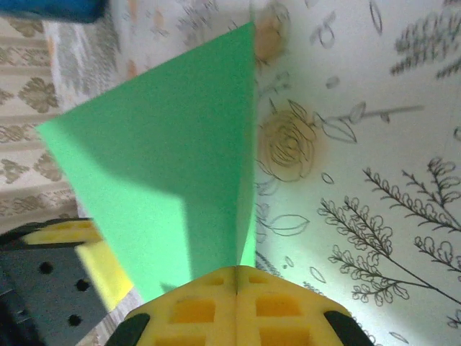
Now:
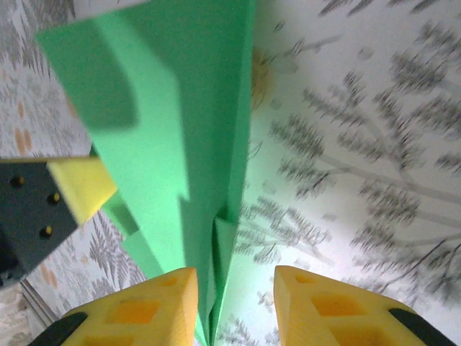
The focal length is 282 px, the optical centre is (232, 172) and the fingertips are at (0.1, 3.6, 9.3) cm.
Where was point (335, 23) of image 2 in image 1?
[414, 87]
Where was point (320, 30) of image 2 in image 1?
[391, 95]
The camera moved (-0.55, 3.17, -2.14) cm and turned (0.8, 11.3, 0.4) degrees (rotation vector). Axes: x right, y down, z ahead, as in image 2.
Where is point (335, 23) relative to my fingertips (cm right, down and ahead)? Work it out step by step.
Match in image 1: (414, 87)
Lens distortion: small
Without the rotation = (414, 87) rotated by (-0.8, -11.3, -0.4) degrees = (342, 98)
Disparity in y = 98 − 23 = 75 px
Pixels from centre = 98 − 172 = -74 px
Depth = (focal length × move down − pixels from centre × move ahead) / disparity = (282 × 3.17 − (-74) × (-2.14)) / 75 = (893.94 − 158.36) / 75 = 735.58 / 75 = 9.8 cm
Right of the camera = (x − centre x) × depth / focal length = (335 − 232) × 9.8 / 282 = 3.6 cm
Down from the camera = (y − centre y) × depth / focal length = (23 − 172) × 9.8 / 282 = -5.2 cm
Offset = (right, down, depth) − fingertips = (3.6, -5.2, 9.8) − (0.1, 3.6, 9.3) = (3.5, -8.8, 0.5) cm
Between the fingers? no
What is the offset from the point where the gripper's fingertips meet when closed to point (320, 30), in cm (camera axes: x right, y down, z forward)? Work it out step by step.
Match in image 1: (391, 95)
Lens distortion: small
Without the rotation = (391, 95) rotated by (-0.8, -11.3, -0.4) degrees = (323, 105)
Disparity in y = 105 − 30 = 75 px
Pixels from centre = 105 − 172 = -67 px
Depth = (focal length × move down − pixels from centre × move ahead) / disparity = (282 × 3.17 − (-67) × (-2.14)) / 75 = (893.94 − 143.38) / 75 = 750.56 / 75 = 10.0 cm
Right of the camera = (x − centre x) × depth / focal length = (320 − 232) × 10.0 / 282 = 3.1 cm
Down from the camera = (y − centre y) × depth / focal length = (30 − 172) × 10.0 / 282 = -5.0 cm
Offset = (right, down, depth) − fingertips = (3.1, -5.0, 10.0) − (0.1, 3.6, 9.3) = (3.0, -8.6, 0.7) cm
Between the fingers? no
